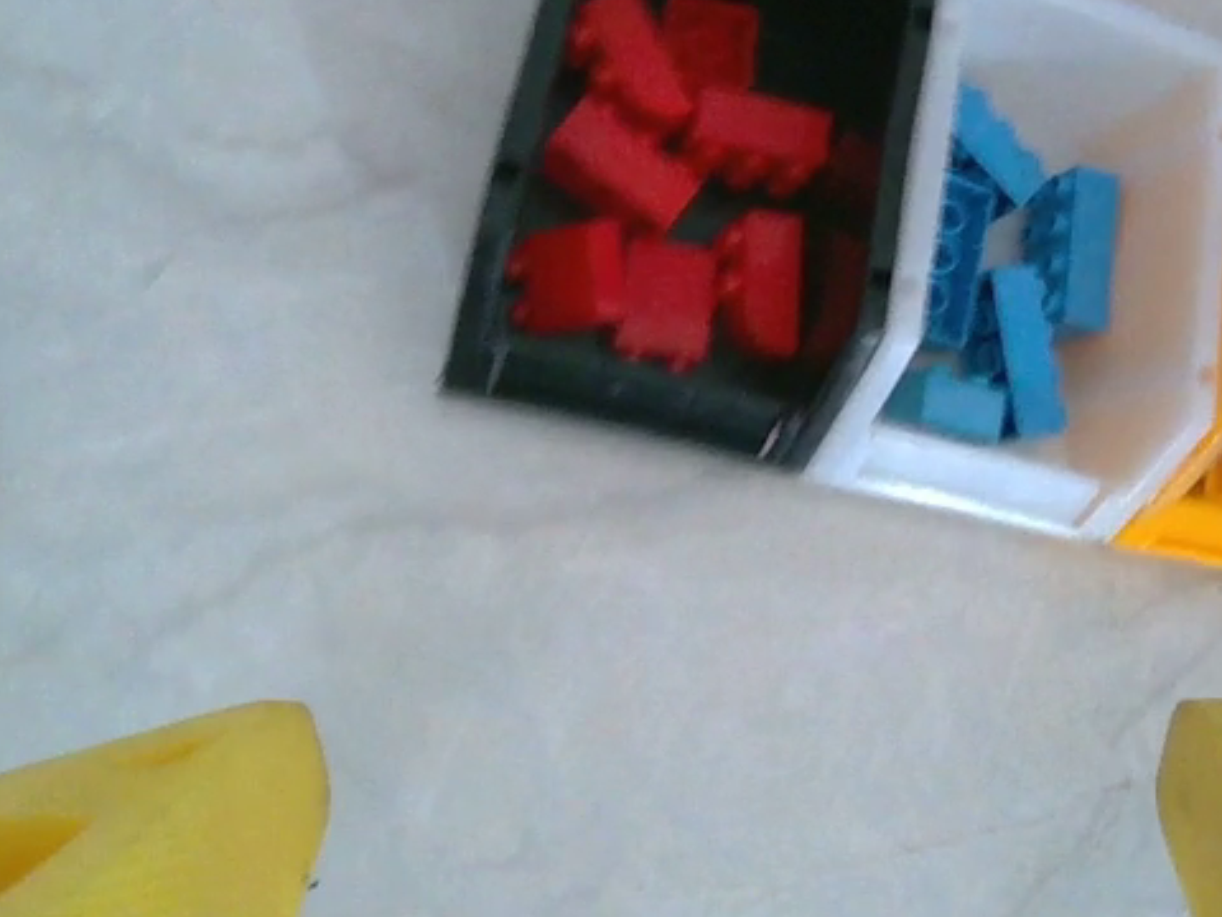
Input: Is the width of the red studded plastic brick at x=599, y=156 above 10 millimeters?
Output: yes
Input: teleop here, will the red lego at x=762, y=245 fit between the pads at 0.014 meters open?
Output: no
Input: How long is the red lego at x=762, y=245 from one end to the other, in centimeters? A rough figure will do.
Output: about 5 centimeters
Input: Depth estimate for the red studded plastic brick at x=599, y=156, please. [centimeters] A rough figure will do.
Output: about 32 centimeters
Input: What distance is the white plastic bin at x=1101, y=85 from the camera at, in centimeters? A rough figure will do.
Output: about 37 centimeters
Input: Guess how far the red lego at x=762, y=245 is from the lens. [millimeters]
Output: about 339 millimeters
